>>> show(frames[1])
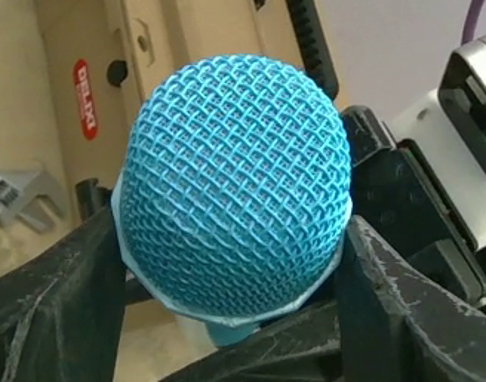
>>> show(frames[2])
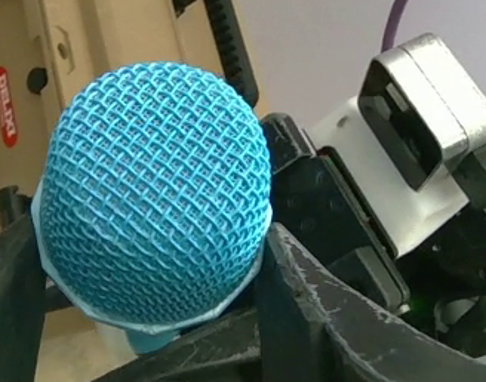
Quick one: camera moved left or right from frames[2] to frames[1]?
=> left
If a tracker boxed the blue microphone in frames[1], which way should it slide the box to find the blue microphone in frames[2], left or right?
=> left
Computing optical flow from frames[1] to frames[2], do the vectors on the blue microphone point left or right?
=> left
